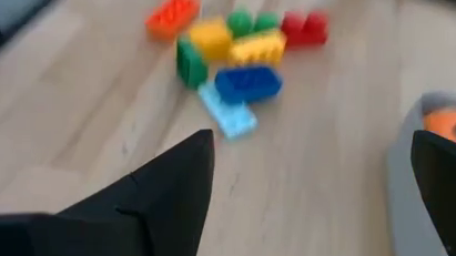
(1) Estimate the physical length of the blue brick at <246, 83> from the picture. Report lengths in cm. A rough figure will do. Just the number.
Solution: 7
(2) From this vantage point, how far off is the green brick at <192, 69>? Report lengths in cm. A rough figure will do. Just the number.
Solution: 35
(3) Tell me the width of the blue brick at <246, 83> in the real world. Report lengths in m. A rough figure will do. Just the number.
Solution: 0.04
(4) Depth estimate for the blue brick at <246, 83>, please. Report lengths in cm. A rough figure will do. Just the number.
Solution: 36
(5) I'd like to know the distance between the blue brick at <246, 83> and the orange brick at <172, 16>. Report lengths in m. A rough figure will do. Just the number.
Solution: 0.13
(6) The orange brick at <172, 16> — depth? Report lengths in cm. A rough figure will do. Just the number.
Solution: 41
